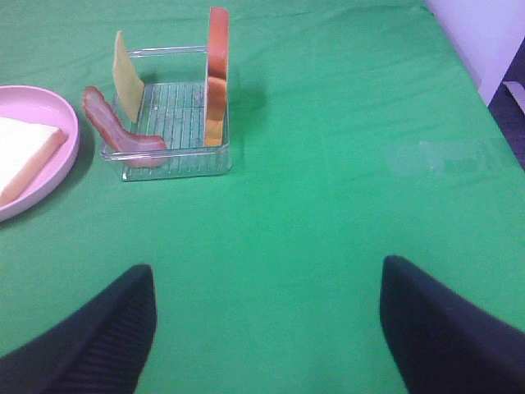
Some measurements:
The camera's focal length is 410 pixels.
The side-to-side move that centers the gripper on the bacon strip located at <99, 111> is 161mm to the left.
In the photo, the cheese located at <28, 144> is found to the left of the gripper.
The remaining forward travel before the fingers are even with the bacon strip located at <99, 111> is 325mm.
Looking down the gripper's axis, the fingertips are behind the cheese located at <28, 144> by 351mm.
